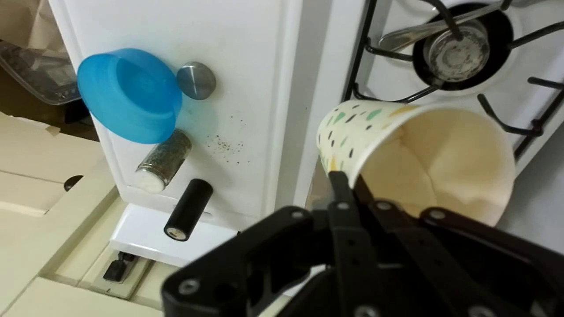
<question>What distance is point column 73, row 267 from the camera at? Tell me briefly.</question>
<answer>Roughly 0.61 m from the viewpoint.</answer>
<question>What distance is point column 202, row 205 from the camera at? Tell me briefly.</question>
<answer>Roughly 0.50 m from the viewpoint.</answer>
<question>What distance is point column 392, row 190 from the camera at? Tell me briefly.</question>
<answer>Roughly 0.21 m from the viewpoint.</answer>
